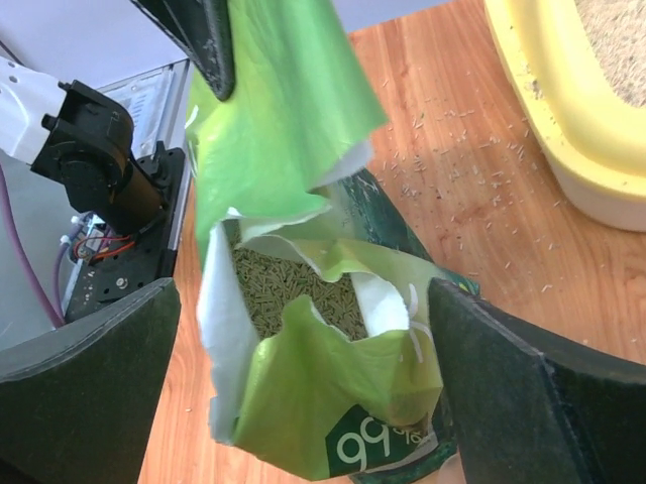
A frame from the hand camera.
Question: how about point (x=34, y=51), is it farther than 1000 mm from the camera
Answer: no

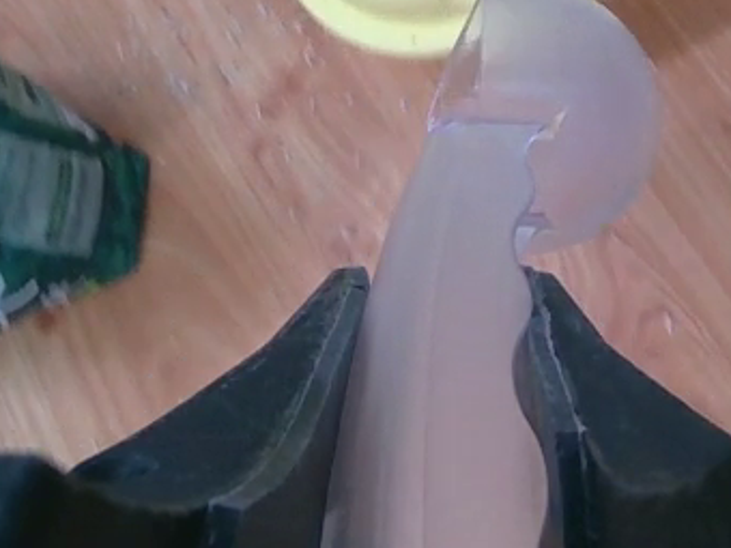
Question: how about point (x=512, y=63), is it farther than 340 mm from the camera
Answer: no

